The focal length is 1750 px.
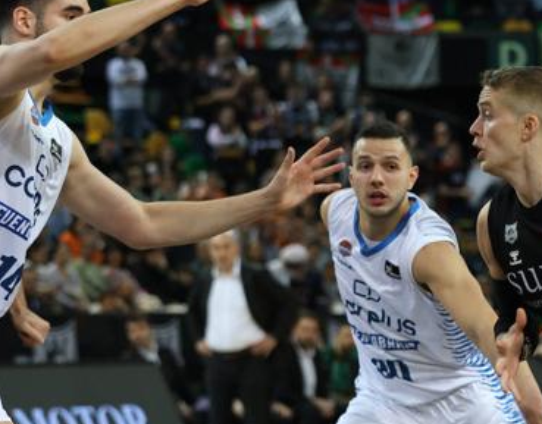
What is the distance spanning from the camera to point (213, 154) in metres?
21.9

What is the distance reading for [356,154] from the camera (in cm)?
781

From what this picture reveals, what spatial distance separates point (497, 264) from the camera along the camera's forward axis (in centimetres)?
623

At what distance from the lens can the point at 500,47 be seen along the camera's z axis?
90.6 ft

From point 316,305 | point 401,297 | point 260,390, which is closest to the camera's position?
point 401,297

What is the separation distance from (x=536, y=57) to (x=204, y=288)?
47.9 feet

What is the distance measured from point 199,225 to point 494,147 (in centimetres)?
112

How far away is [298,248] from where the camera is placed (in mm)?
17730

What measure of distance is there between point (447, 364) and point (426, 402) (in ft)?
0.62

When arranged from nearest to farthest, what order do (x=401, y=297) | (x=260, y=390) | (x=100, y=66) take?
(x=401, y=297) < (x=260, y=390) < (x=100, y=66)

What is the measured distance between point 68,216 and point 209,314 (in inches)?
193

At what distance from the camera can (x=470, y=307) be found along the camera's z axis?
709 cm

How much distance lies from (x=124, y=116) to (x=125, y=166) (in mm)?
1331

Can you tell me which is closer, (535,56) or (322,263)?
(322,263)

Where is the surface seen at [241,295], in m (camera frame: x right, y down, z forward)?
(-0.23, 0.67, 14.00)

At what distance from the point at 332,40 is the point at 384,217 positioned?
18733 millimetres

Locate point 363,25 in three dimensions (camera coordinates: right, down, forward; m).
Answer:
(1.48, -2.98, 28.00)

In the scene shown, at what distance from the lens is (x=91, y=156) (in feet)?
71.3

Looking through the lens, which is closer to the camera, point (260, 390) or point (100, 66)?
point (260, 390)

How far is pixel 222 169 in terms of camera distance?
2160 cm

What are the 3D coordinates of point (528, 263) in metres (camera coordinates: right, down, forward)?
(0.89, 0.18, 6.01)

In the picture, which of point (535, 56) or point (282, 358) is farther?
point (535, 56)

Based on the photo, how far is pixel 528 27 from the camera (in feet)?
94.1
